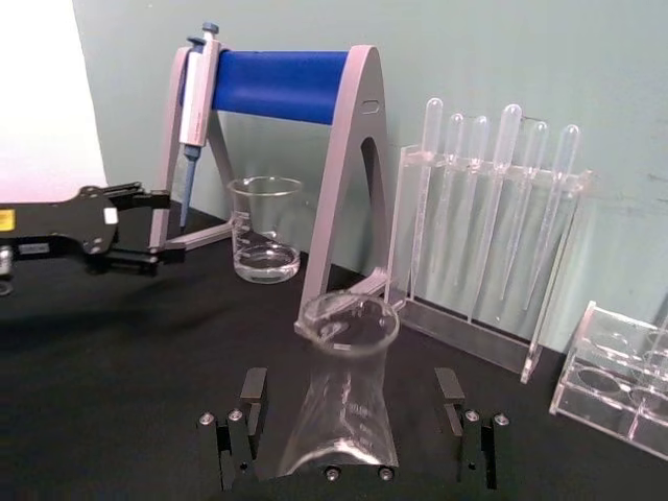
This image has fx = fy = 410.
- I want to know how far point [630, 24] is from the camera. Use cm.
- It's 30.9 cm away.
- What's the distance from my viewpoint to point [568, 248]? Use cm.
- Roughly 38.1 cm from the viewpoint.
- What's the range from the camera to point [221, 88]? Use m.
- 0.480 m or so.
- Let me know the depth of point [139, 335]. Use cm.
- Around 41.4 cm.
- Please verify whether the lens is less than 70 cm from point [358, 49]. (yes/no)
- Yes
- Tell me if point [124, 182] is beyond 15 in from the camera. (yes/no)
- Yes
